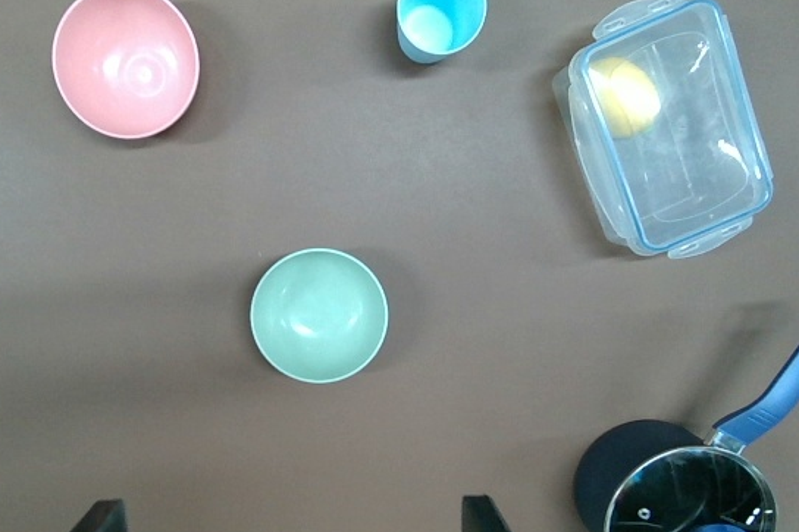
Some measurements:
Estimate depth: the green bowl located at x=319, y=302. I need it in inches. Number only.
24
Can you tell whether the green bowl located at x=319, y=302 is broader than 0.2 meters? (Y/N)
N.
